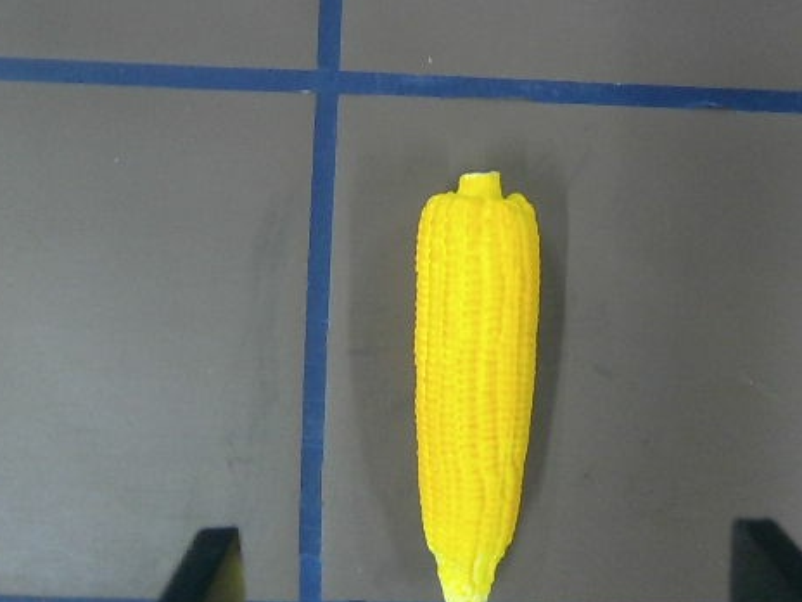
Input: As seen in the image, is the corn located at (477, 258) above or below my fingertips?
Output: Above.
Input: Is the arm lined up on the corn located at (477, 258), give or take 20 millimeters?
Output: No.
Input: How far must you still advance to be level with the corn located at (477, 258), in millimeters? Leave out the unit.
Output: 160
